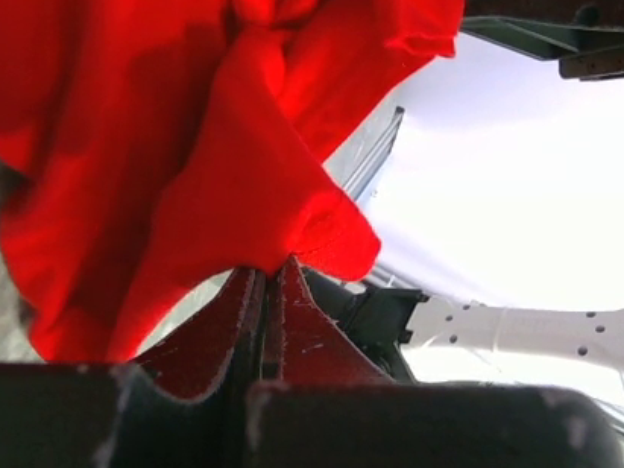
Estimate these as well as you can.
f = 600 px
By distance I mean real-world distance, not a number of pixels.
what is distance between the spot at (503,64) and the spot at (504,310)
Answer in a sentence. Measured point to point, the spot at (503,64) and the spot at (504,310) are 0.295 m apart.
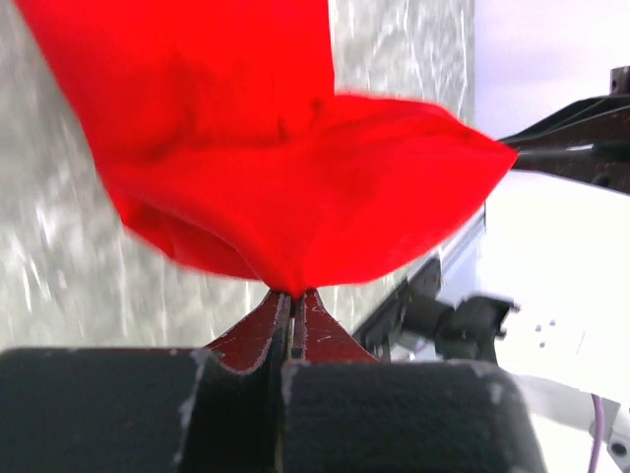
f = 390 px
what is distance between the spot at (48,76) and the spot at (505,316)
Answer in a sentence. Measured point to point, the spot at (48,76) and the spot at (505,316) are 0.493 m apart.
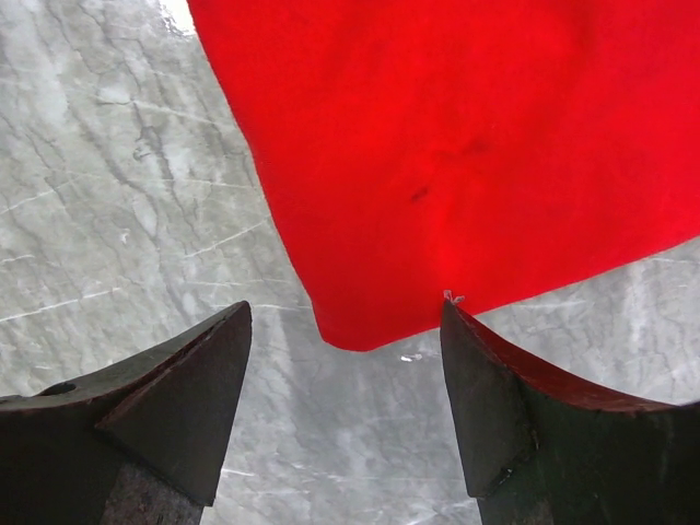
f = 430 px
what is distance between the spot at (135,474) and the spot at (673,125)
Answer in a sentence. Measured point to point, the spot at (135,474) and the spot at (673,125) are 0.170 m apart.
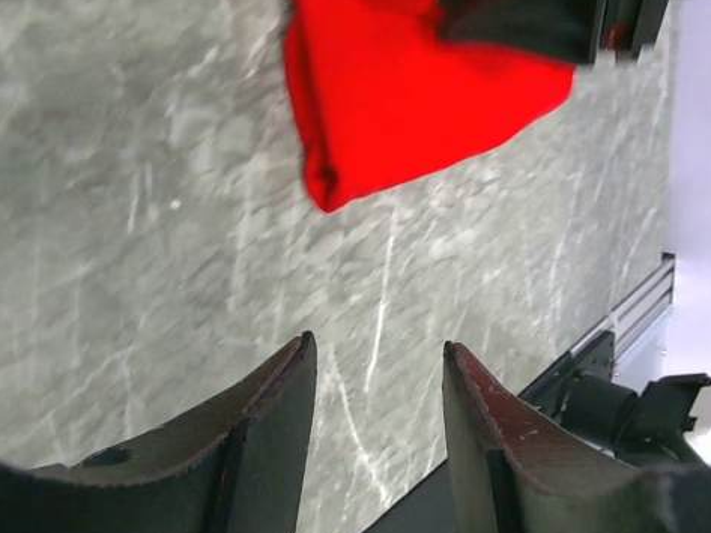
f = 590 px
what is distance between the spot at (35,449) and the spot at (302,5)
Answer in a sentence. Measured point to point, the spot at (35,449) and the spot at (302,5) are 0.215 m apart.
